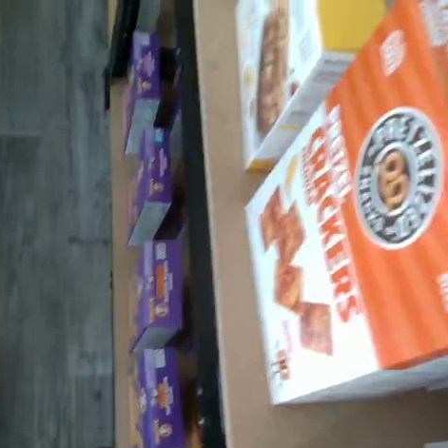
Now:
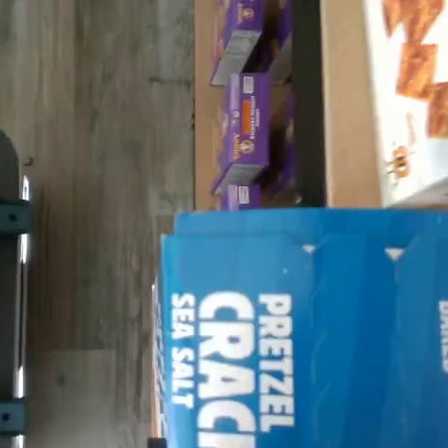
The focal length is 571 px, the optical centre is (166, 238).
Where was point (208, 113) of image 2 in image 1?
[126, 273]
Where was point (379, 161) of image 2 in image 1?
[267, 359]
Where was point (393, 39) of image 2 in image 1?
[269, 253]
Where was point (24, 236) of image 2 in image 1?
out of view
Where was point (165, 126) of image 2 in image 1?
[84, 285]
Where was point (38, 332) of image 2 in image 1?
out of view
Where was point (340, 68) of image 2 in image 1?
[228, 273]
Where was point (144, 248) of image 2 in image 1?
[62, 413]
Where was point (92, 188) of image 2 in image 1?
[9, 351]
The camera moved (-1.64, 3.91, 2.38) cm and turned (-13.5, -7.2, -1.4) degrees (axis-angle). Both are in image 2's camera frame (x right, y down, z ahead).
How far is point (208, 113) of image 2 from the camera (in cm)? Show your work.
In image 1: (126, 273)
Lens distortion: small
Corrected for the turn = (126, 273) rotated by (13.5, 7.2, 1.4) degrees = (199, 137)
Parallax in y = 137 - 113 = 24 px
Pixels from centre = 137 - 238 = -101 px
Depth = (focal length * move down - pixels from centre * move ahead) / parallax = (571 * 3.91 - (-101) * 2.38) / 24 = (2232.61 - (-240.38)) / 24 = 2472.99 / 24 = 103.0 cm
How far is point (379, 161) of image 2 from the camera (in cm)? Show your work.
In image 1: (267, 359)
Lens distortion: small
Corrected for the turn = (267, 359) rotated by (13.5, 7.2, 1.4) degrees = (339, 227)
Parallax in y = 227 - 161 = 66 px
Pixels from centre = 227 - 238 = -11 px
Depth = (focal length * move down - pixels from centre * move ahead) / parallax = (571 * 3.91 - (-11) * 2.38) / 66 = (2232.61 - (-26.18)) / 66 = 2258.79 / 66 = 34.2 cm
